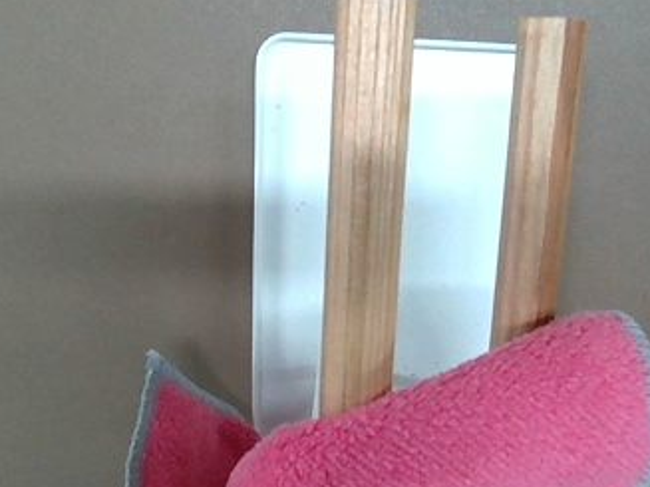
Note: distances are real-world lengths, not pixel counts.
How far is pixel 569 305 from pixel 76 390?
188 millimetres

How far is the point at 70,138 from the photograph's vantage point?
0.274 meters

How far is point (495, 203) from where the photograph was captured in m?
0.273

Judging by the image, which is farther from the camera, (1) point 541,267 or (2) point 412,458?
(1) point 541,267

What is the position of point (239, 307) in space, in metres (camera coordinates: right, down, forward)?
(-0.031, 0.024, 0.283)

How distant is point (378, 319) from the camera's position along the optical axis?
0.153 m

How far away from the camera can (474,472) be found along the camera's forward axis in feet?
0.503

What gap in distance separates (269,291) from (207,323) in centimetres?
2.7

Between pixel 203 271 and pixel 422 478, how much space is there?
14.9 cm

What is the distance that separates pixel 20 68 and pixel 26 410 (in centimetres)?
12.6

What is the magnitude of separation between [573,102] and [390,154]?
0.173 feet

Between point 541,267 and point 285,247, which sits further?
point 285,247

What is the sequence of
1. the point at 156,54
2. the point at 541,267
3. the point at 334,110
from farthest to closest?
the point at 156,54 → the point at 541,267 → the point at 334,110

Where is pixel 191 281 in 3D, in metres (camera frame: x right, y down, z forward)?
(-0.048, 0.014, 0.283)

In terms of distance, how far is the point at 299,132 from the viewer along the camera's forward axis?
26.7cm

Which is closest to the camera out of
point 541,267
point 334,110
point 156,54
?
point 334,110

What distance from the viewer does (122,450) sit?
0.971ft

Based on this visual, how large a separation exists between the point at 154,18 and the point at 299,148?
6.5cm

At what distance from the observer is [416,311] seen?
0.920 ft

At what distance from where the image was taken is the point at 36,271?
284mm

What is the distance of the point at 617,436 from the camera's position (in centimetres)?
15.7

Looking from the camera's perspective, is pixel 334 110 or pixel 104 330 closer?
pixel 334 110

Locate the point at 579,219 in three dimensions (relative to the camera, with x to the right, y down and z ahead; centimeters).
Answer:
(9.2, -0.9, 27.6)
